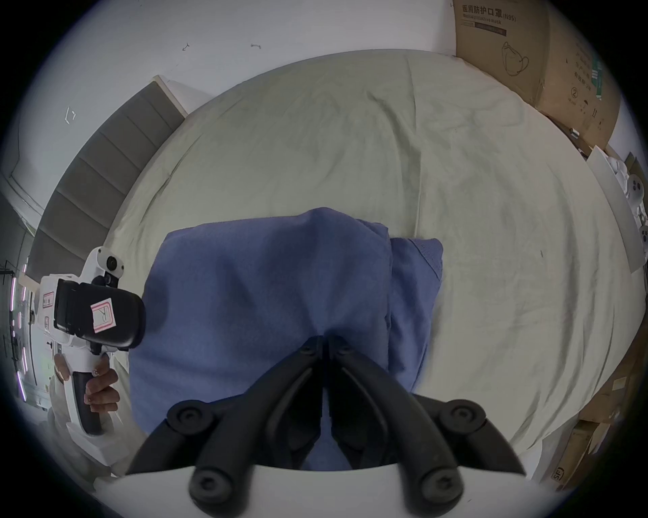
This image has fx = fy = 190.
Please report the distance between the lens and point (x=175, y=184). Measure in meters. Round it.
About 0.29 m.
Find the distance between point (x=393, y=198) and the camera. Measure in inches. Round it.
Approximately 6 in.
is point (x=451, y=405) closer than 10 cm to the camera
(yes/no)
yes
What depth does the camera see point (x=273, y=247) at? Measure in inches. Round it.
Close to 5 in.
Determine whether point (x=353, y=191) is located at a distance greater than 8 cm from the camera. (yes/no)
yes
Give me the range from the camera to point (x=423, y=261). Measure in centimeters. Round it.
It's 11 cm away.
